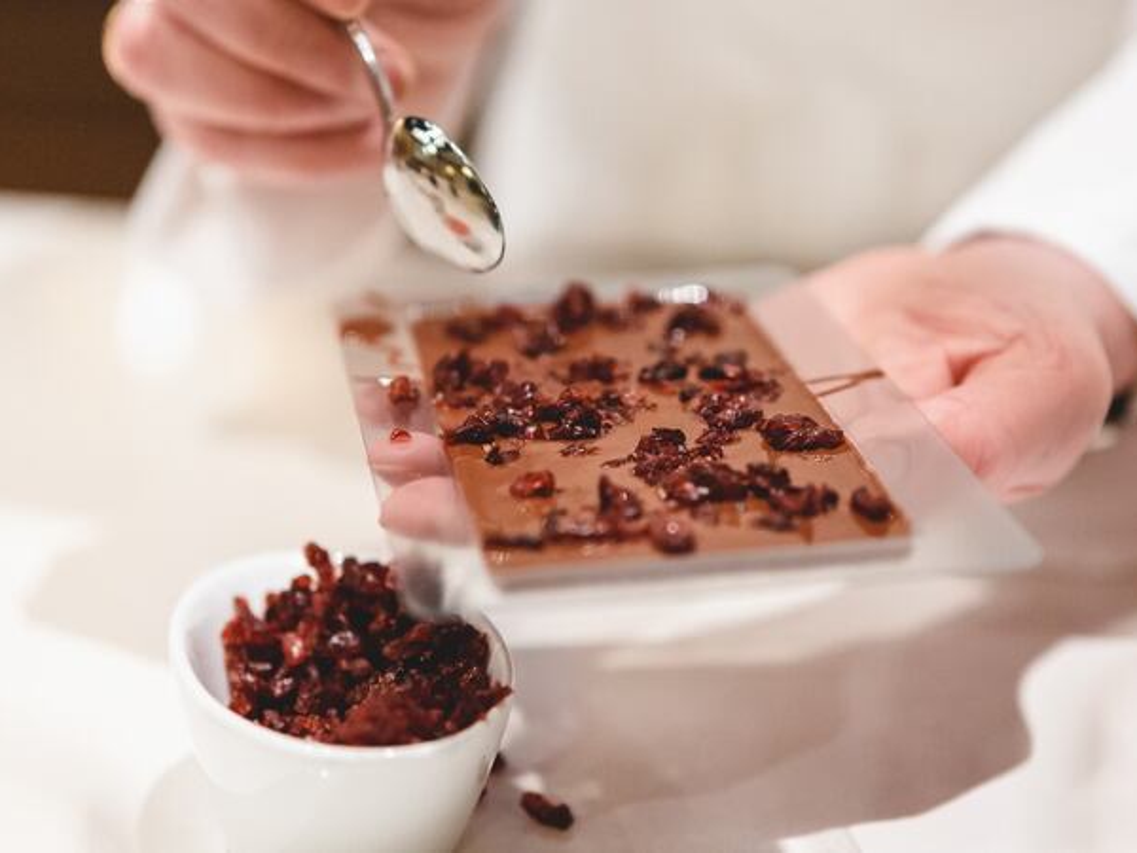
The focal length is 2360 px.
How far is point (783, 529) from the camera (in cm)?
51.5
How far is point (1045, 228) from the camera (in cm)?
65.1
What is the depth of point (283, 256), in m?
0.736
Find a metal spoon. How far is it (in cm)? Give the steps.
Pixel: (431, 179)
Opposite edges: (343, 23), (484, 272)
Size in pixels = sqrt((484 - 343)^2 + (272 - 23)^2) = 286 px
Actual size ≈ 7.1 cm
Depth = focal length * actual size / size in pixels = 2360 * 7.1 / 286 = 58.6 cm
